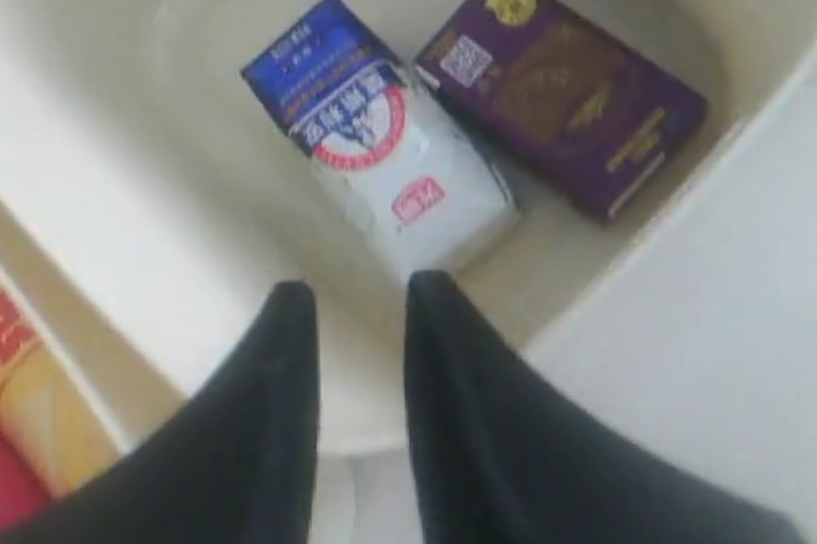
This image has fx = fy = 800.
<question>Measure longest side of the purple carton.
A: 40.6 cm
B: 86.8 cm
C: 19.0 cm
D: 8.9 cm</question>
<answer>D: 8.9 cm</answer>
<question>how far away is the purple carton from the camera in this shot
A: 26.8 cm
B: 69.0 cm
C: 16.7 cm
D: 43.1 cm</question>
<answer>A: 26.8 cm</answer>
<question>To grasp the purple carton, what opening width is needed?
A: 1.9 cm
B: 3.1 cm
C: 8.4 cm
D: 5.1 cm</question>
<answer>D: 5.1 cm</answer>
